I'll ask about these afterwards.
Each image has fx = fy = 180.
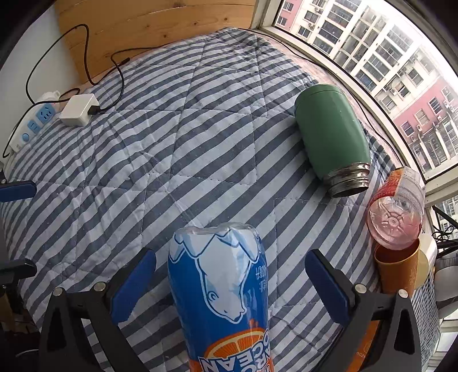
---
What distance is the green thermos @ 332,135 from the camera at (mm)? 149 millimetres
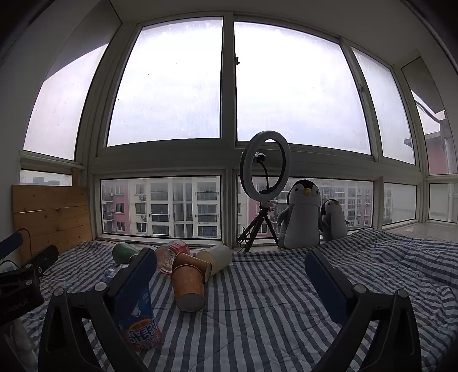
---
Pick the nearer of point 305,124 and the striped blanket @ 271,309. The striped blanket @ 271,309
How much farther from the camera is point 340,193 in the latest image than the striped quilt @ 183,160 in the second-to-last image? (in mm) 656 millimetres
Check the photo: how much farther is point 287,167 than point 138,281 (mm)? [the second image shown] 598 millimetres
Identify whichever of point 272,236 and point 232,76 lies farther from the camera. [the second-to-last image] Point 232,76
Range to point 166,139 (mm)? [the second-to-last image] 172 millimetres
